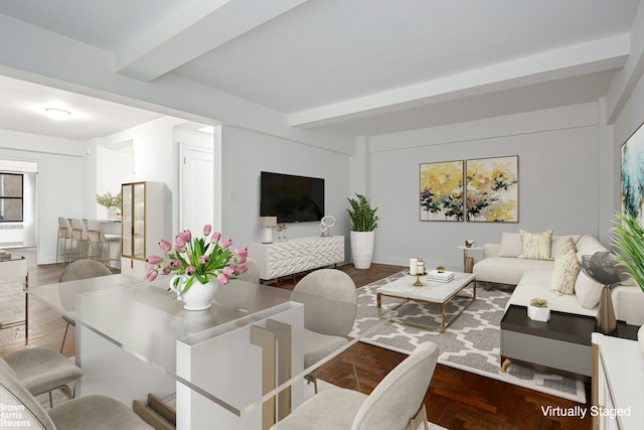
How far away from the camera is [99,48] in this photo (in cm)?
333

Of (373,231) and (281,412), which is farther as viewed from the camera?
(373,231)

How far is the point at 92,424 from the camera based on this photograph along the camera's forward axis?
119 cm

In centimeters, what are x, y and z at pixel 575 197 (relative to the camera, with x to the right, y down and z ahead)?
(394, -27, 542)

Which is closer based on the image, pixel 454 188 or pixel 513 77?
pixel 513 77

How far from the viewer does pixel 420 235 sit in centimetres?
681

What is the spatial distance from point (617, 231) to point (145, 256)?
227 inches

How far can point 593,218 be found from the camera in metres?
5.30

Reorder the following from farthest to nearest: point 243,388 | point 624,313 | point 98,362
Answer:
point 624,313 → point 98,362 → point 243,388

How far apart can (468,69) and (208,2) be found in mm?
2807

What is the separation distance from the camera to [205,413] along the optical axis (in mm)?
1268

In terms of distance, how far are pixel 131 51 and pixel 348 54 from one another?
6.74ft

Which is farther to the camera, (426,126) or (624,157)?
(426,126)

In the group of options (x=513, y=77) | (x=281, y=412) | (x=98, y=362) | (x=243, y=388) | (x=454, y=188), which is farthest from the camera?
(x=454, y=188)

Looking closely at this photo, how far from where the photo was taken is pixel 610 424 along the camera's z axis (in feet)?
3.41

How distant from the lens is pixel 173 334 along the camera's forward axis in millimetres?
1342

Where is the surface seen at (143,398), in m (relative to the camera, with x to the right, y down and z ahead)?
(-1.00, 1.03, 1.95)

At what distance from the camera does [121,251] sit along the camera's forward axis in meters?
5.98

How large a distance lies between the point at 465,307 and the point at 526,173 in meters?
3.08

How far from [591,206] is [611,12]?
136 inches

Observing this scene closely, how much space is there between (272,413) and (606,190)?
5.58 m

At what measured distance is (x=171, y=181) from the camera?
18.6 ft

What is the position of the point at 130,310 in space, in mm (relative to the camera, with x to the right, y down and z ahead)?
(-909, 453, 1650)
